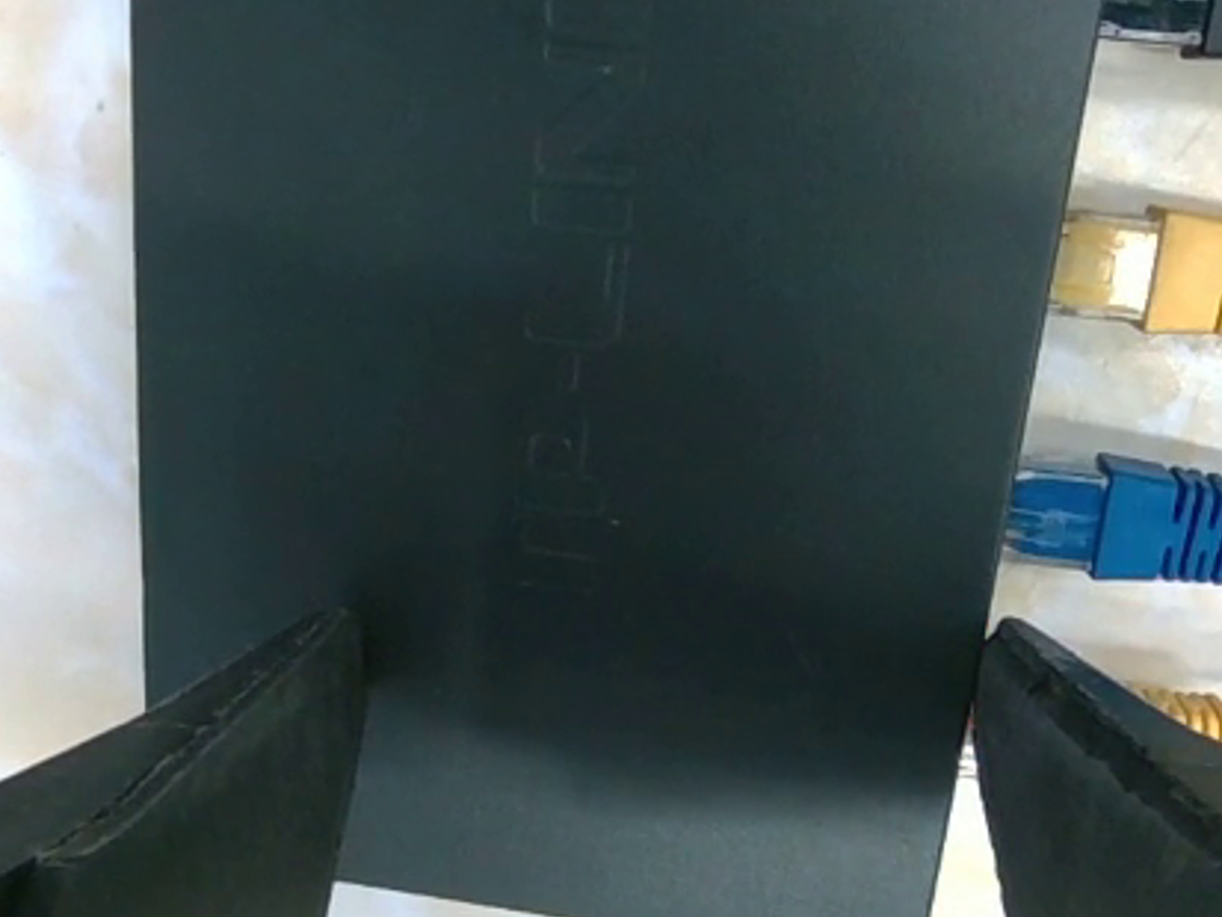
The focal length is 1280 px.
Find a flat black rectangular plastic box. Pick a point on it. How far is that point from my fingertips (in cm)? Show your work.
Where the fingertips would meet: pixel (657, 654), depth ≈ 14.9 cm
Flat black rectangular plastic box: pixel (569, 285), depth ≈ 13.6 cm
Forward = object depth − fingertip depth = 13.6 − 14.9 = -1.3 cm
Right of the fingertips ≈ -0.9 cm
Down from the fingertips ≈ -4.1 cm
Straight-line distance = √(forward² + right² + down²) = √((-1.3)² + (-0.9)² + (-4.1)²) = 4.4 cm
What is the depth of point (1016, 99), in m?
0.13
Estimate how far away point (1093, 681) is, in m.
0.12
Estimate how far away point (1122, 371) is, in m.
0.16
